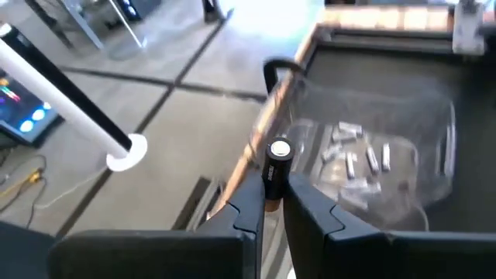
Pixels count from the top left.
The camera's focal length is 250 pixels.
[INFO] the dark battery at <276, 164> depth (cm): 9
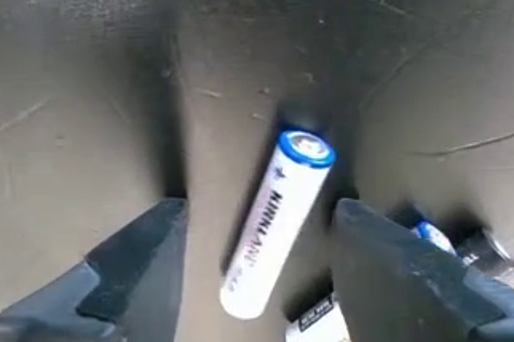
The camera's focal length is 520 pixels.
[INFO] the white battery at <273, 226> depth (cm): 10
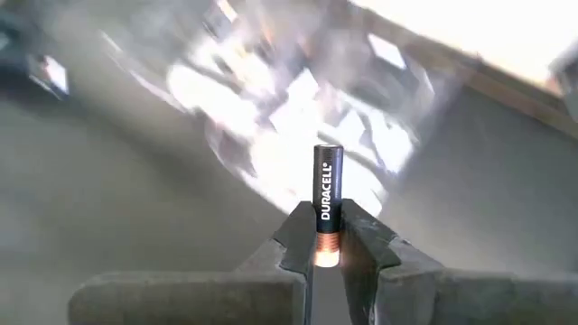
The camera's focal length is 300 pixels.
[INFO] the dark copper-ended battery at <325, 207> depth (cm): 10
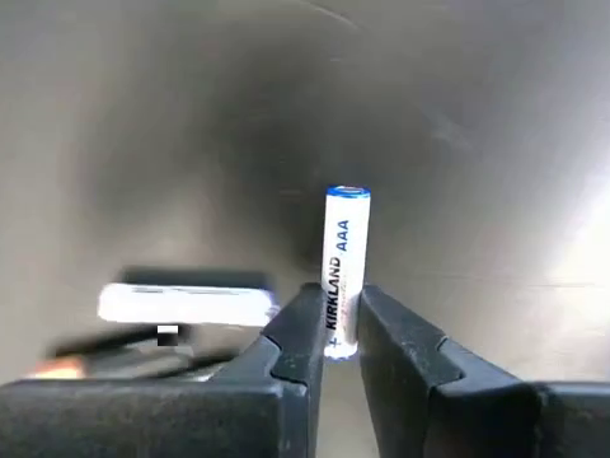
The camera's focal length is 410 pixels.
[INFO] the white battery at <343, 260> depth (cm): 11
